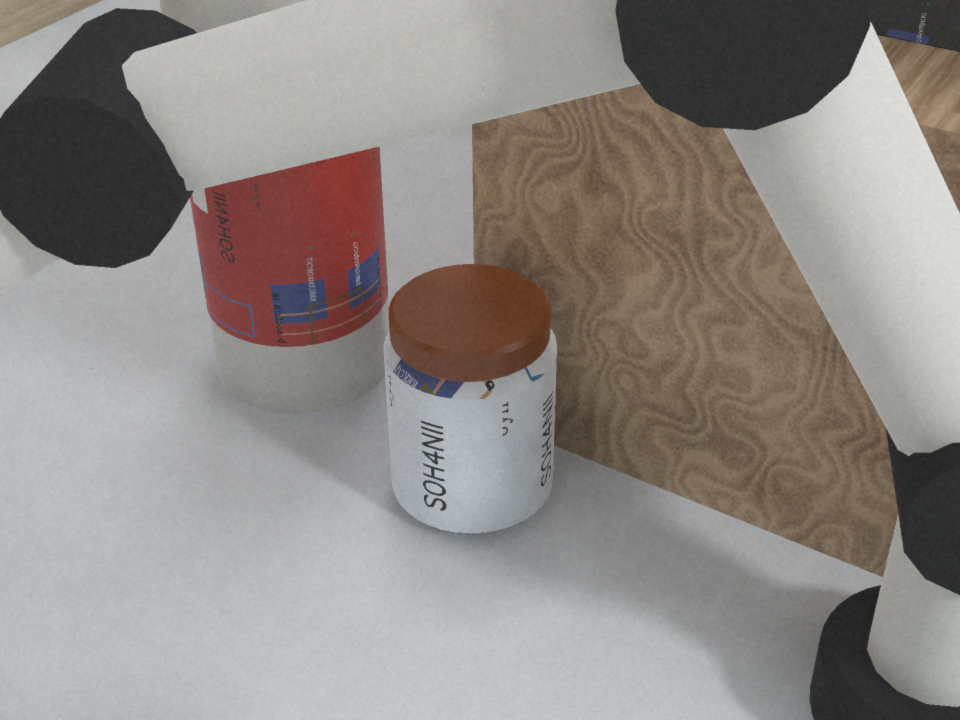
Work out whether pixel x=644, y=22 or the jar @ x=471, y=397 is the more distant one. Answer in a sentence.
Of pixel x=644, y=22 and the jar @ x=471, y=397, the one farther from the camera is the jar @ x=471, y=397.
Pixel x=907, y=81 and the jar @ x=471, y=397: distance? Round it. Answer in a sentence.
A straight line from pixel x=907, y=81 to the jar @ x=471, y=397 would be 0.20 m long.
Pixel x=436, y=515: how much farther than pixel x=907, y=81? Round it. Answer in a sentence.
The offset in depth of pixel x=436, y=515 relative to pixel x=907, y=81 is 0.10 m.
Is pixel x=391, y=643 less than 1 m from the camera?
Yes.
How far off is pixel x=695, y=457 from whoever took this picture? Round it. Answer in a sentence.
The camera is separated from pixel x=695, y=457 by 0.60 m.
